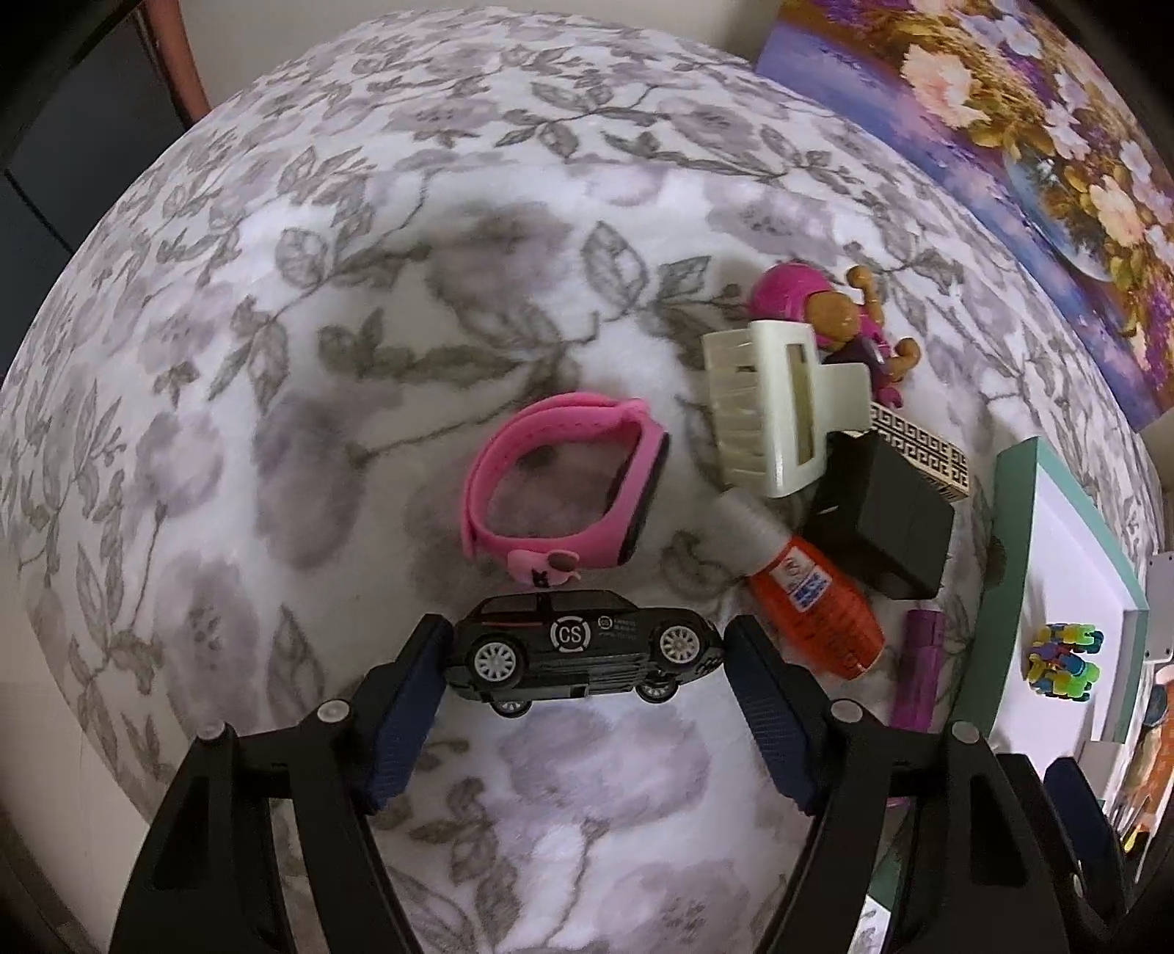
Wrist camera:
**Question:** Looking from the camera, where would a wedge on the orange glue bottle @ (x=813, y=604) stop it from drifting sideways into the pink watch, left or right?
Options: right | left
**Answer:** left

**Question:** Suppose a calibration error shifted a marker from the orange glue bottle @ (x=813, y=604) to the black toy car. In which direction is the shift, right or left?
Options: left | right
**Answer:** left

